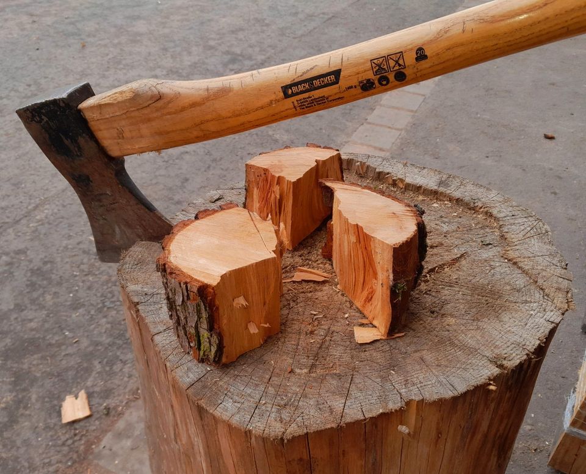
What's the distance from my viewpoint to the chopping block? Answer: 89.4cm
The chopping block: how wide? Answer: 49.9cm
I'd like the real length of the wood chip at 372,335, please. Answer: 5.6cm
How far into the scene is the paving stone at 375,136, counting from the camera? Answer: 229.2cm
